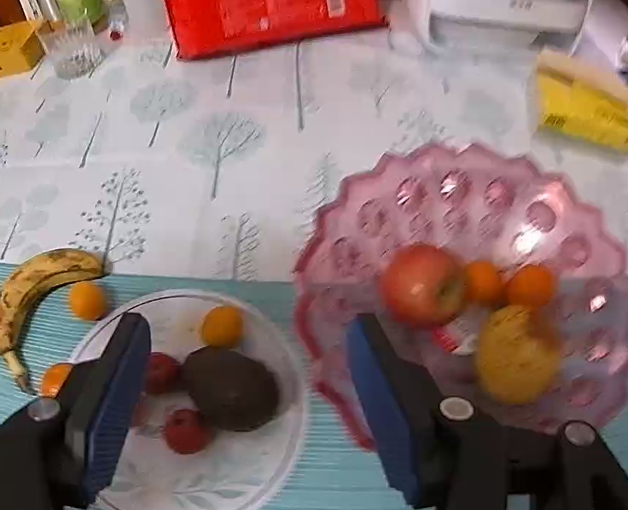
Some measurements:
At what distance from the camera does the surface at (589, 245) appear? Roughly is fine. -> 33 centimeters.
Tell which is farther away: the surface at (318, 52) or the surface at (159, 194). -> The surface at (318, 52).
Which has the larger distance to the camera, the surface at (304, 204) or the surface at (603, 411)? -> The surface at (304, 204).
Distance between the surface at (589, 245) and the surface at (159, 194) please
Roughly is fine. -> 41 centimeters.
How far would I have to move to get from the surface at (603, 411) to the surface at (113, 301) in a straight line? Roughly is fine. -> 40 centimeters.
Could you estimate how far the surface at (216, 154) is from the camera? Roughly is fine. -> 45 centimeters.
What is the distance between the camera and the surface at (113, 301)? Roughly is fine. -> 36 centimeters.
